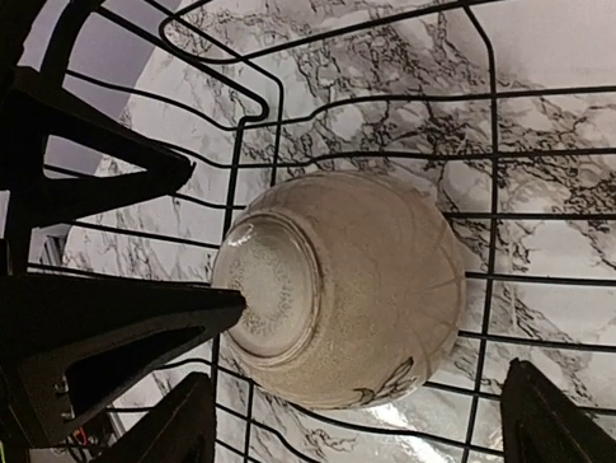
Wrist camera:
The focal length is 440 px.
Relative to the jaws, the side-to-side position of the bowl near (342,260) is 0.4 cm to the left.
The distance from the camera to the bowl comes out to 15.2 cm.
